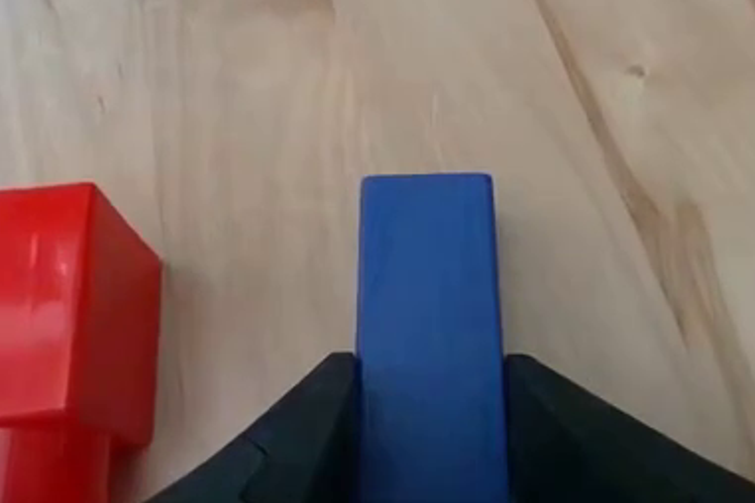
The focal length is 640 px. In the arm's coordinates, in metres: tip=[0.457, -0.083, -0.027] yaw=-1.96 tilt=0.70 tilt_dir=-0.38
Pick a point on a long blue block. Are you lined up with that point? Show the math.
Long blue block: pixel (423, 349)
Going straight down, the gripper lands at: (429, 395)
Error right in the image ≈ -0.001 m
Error up in the image ≈ 0.006 m
Image right, in the arm's axes = (cos(yaw), sin(yaw)) = (cos(-1.96), sin(-1.96)) = (-0.379, -0.925)
Image up, in the arm's axes = (-sin(yaw), cos(yaw)) = (0.925, -0.379)
Move = error right × image right + error up × image up = -0.001 × (-0.379, -0.925) + 0.006 × (0.925, -0.379) = (0.006, -0.001) m
New position = tip + move = (0.457, -0.083) + (0.006, -0.001) = (0.463, -0.084) m
Length of the move = √(0.006² + (-0.001)²) = 0.006 m
Lined up (within 0.02 m)? 0.006 < 0.02, so yes
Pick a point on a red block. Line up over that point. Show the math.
Red block: pixel (18, 349)
Going straight down, the gripper lands at: (429, 395)
Error right in the image ≈ -0.060 m
Error up in the image ≈ 0.004 m
Image right, in the arm's axes = (cos(yaw), sin(yaw)) = (cos(-1.96), sin(-1.96)) = (-0.379, -0.925)
Image up, in the arm's axes = (-sin(yaw), cos(yaw)) = (0.925, -0.379)
Move = error right × image right + error up × image up = -0.060 × (-0.379, -0.925) + 0.004 × (0.925, -0.379) = (0.026, 0.054) m
New position = tip + move = (0.457, -0.083) + (0.026, 0.054) = (0.483, -0.029) m
Length of the move = √(0.026² + 0.054²) = 0.060 m
Lined up before moving (within 0.02 m)? 0.060 ≥ 0.02, so no
